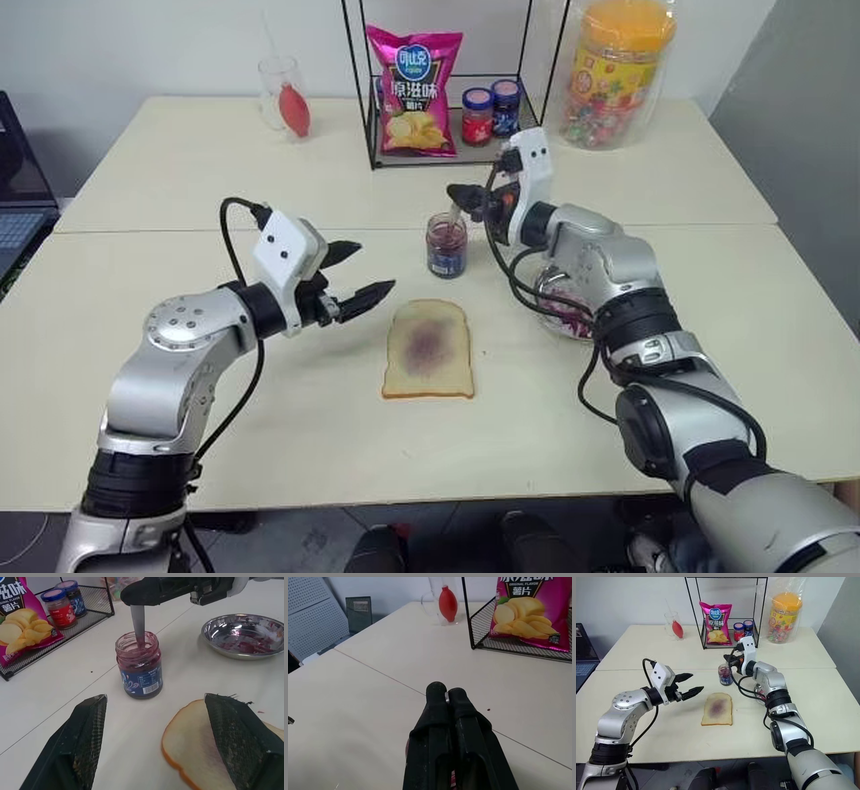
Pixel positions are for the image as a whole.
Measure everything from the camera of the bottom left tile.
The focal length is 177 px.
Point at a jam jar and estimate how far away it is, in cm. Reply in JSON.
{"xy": [139, 665], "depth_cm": 20.2}
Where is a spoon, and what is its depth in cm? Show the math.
Position in the image: (138, 628)
Edge pixels: (137, 605), (138, 644)
Size in pixels = sqrt((138 - 137)^2 + (644 - 605)^2) = 39 px
Actual size ≈ 4.4 cm
Depth = focal length * actual size / size in pixels = 177 * 4.4 / 39 = 20.0 cm
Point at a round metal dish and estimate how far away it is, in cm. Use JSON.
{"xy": [243, 630], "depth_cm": 32.4}
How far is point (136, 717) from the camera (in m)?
0.226
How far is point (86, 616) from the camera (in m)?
0.479
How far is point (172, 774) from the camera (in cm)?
17.2
